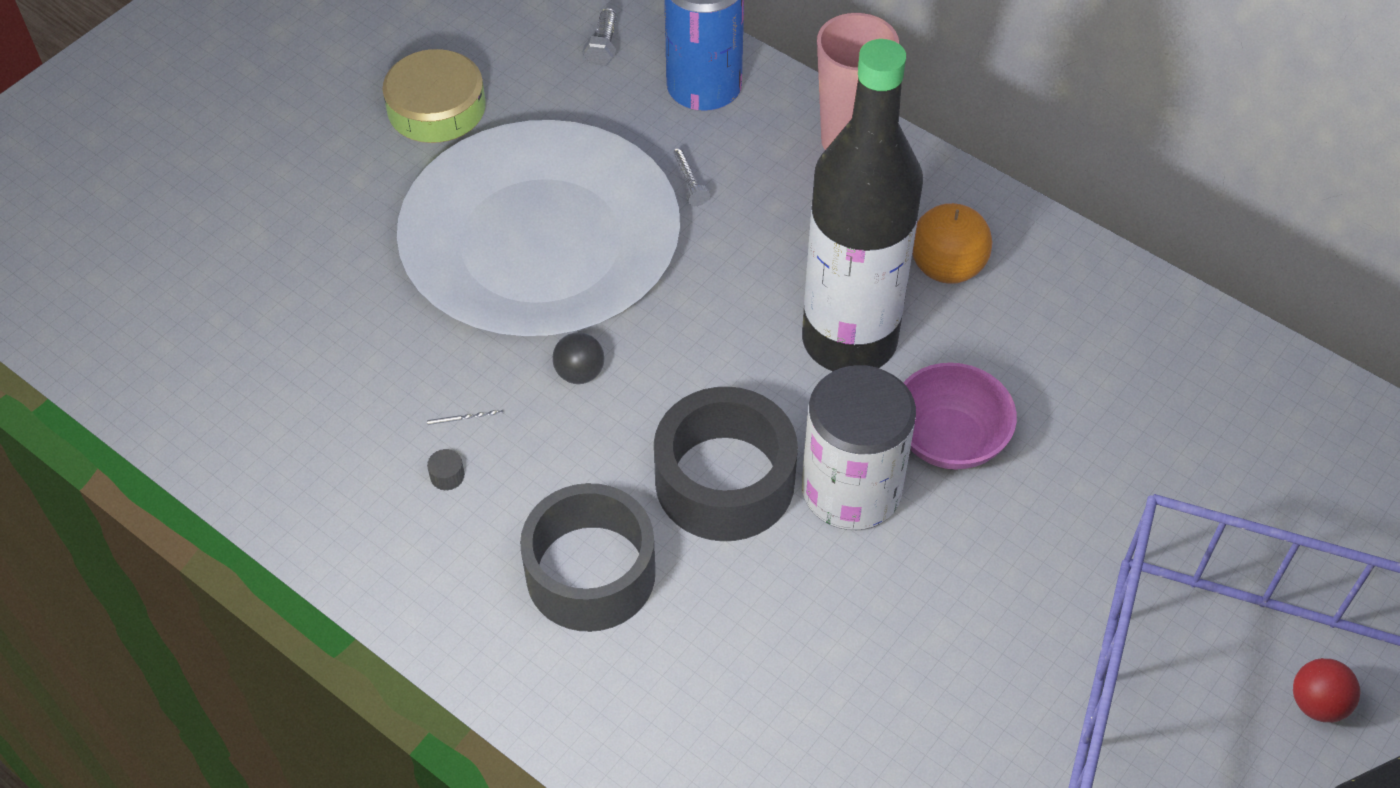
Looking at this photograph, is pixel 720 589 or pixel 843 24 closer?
pixel 720 589

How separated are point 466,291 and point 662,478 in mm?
255

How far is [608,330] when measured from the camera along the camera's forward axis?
1.35m

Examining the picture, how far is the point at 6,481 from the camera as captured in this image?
729mm

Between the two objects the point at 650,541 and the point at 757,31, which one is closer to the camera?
the point at 650,541

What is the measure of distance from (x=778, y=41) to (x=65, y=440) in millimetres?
1358

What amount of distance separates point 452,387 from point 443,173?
0.673ft

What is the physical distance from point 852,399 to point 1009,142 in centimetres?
68.2

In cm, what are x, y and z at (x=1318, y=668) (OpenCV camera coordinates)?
(41.2, 18.3, 114.4)

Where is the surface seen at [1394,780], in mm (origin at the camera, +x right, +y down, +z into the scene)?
(457, 255, 1132)

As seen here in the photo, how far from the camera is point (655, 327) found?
1.36m

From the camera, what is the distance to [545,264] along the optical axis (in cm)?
138.8

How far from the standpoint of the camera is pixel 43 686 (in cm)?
118.3

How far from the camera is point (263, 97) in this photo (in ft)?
4.93

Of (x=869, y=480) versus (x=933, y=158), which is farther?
(x=933, y=158)

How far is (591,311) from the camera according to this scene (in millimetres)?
1345

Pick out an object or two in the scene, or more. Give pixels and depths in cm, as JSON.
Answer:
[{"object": "can", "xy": [434, 96], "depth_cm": 145.3}]

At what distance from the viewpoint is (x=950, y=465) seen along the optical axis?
1.25m
